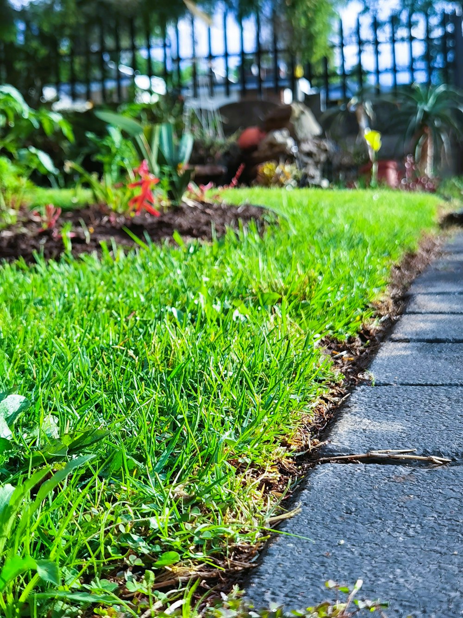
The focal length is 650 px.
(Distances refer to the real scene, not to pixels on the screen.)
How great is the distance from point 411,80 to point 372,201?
6.49 m

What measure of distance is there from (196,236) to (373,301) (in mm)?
1503

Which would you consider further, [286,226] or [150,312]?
[286,226]

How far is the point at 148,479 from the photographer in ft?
3.69

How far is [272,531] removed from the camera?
105 centimetres

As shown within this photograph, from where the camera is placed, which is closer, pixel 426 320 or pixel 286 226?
pixel 426 320

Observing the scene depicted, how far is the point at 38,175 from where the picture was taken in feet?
26.7

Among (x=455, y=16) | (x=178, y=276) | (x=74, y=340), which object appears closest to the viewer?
(x=74, y=340)

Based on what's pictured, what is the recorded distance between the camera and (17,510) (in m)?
0.94

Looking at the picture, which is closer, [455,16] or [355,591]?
[355,591]

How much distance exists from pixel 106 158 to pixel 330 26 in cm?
768

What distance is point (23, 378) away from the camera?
1.48m

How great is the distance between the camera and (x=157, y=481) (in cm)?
113

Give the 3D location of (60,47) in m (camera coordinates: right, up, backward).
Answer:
(-2.93, 4.47, -11.15)

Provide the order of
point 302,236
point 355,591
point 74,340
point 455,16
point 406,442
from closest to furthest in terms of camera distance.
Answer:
point 355,591
point 406,442
point 74,340
point 302,236
point 455,16

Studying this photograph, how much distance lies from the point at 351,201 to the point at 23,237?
106 inches

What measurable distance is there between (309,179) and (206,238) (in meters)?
5.10

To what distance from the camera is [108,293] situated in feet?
7.55

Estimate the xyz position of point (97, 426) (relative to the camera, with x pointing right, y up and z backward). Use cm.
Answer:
(-26, -23, -125)

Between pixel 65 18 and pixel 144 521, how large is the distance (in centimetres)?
1046

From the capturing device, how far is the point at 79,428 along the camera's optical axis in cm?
124

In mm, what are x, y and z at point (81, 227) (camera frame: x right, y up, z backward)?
(-887, 480, -3854)

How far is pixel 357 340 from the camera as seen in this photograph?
6.81 feet
